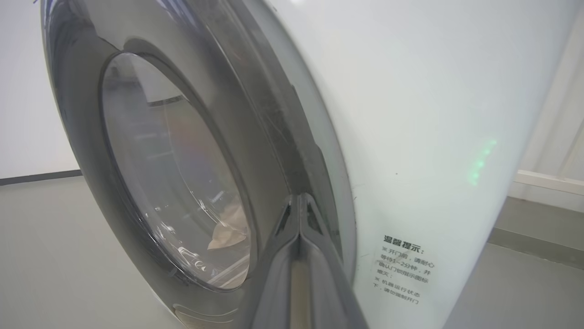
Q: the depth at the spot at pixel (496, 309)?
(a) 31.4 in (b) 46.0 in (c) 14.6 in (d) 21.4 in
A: d
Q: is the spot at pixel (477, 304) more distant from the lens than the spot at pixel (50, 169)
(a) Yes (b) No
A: b
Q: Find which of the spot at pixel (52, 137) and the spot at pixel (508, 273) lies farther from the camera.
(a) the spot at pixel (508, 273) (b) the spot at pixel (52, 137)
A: b
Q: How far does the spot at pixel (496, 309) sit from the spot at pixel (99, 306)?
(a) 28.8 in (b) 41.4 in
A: b
